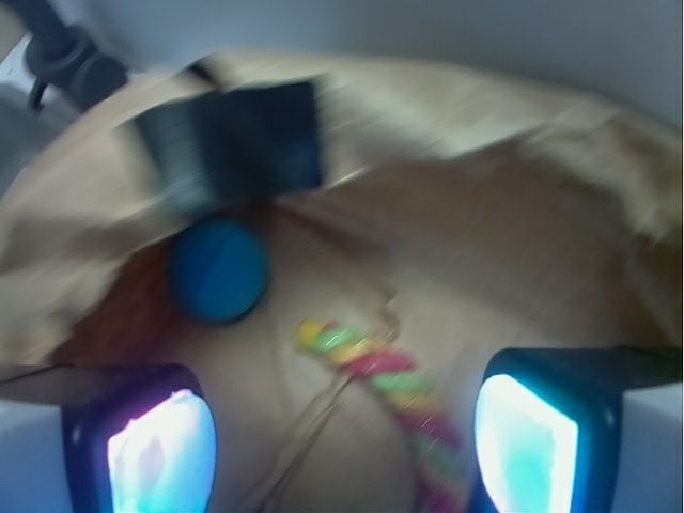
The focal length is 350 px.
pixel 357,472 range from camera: 14cm
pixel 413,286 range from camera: 16cm
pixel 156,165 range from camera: 6cm
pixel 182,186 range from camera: 6cm
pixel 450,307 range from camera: 16cm
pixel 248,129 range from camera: 7cm
